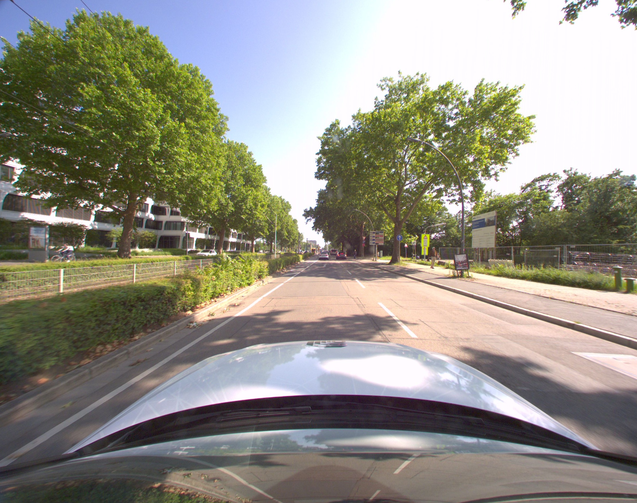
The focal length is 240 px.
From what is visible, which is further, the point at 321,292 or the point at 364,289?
the point at 364,289

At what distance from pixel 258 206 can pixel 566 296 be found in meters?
49.7

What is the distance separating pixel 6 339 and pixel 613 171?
1824 inches

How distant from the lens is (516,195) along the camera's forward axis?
3097 cm

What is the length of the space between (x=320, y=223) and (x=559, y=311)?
44.7 meters

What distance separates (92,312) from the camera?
3309 millimetres

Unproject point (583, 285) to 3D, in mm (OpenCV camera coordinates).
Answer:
(11256, 1517, 10287)

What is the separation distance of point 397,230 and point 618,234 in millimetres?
20516

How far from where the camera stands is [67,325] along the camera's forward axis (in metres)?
3.01

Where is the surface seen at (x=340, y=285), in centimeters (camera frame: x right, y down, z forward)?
(80, 162, 1105)

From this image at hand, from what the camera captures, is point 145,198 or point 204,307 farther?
point 145,198

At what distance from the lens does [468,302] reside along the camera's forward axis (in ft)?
26.4

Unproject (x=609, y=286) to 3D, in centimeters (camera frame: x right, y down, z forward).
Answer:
(1149, 142, 955)

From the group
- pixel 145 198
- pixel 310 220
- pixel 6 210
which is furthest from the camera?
pixel 310 220

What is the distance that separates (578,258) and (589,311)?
21.1 meters

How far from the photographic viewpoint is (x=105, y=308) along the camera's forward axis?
3.60 m

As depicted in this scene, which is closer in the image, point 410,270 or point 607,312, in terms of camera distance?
point 607,312

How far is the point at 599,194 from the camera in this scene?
79.5 feet

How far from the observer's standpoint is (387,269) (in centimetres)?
2221

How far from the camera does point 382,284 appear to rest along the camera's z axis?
12016 millimetres

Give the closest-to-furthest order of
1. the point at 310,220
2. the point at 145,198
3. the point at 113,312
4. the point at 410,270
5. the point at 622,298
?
the point at 113,312 → the point at 622,298 → the point at 410,270 → the point at 145,198 → the point at 310,220

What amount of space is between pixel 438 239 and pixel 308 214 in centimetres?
3091

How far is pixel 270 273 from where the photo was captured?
1498 centimetres
